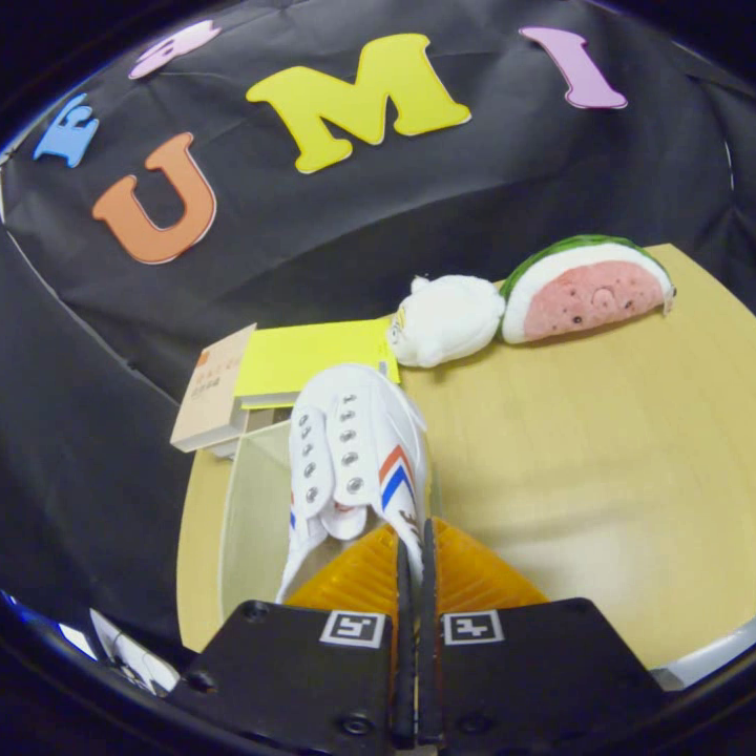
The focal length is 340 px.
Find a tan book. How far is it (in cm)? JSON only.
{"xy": [210, 421], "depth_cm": 46.4}
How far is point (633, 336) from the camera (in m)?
0.454
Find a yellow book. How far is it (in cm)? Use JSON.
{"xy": [289, 353], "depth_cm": 53.2}
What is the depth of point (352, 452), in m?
0.155
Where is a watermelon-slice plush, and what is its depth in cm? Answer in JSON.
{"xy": [588, 281], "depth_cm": 41.2}
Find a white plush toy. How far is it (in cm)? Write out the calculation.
Location: (447, 316)
Endpoints: (393, 321), (499, 321)
Apparent size = 499 - 393 = 106 px
Physical size ≈ 16.3 cm
Depth = focal length × physical size / apparent size = 340 × 16.3 / 106 = 52.3 cm
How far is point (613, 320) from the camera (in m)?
0.450
